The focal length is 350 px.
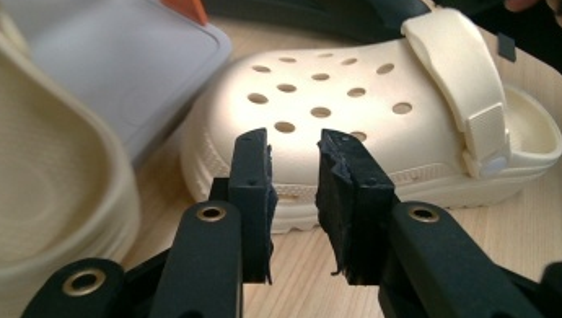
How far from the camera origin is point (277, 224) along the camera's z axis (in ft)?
0.63

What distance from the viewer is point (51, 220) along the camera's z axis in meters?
0.13

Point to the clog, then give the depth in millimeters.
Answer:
(368, 123), 172 millimeters

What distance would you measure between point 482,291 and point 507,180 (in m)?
0.20

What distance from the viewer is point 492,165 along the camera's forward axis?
19.6 cm

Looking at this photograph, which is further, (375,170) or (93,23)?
(93,23)

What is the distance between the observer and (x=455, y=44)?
0.17 m

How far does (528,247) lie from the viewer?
0.26m

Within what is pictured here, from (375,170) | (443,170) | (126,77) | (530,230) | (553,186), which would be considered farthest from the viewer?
(553,186)

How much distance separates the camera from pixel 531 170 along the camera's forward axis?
0.746 ft

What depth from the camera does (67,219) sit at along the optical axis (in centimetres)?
12.7

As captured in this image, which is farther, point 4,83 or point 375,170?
point 4,83

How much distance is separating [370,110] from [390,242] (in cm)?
10.9

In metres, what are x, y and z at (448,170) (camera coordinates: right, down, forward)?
(0.090, 0.006, 0.195)

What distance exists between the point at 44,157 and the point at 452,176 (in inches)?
7.86

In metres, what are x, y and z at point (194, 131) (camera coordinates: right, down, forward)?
(-0.041, -0.013, 0.167)

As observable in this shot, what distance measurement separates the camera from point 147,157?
0.660ft

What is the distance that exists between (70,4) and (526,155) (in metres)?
0.31
